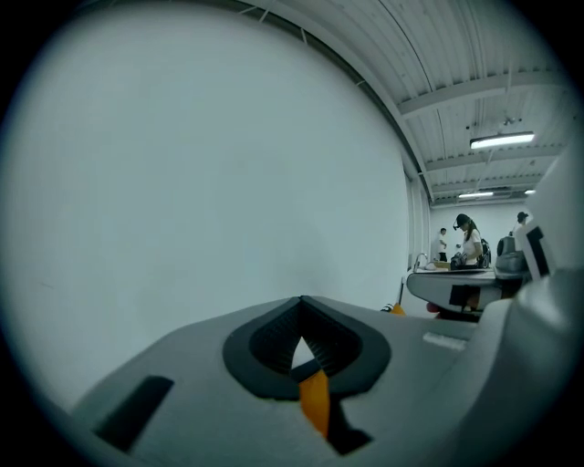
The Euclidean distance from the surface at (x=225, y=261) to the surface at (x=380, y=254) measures 900 mm.
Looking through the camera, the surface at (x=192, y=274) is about 284 mm away.
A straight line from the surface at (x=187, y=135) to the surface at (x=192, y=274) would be 365 mm long.
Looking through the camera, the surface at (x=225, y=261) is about 332 mm away.
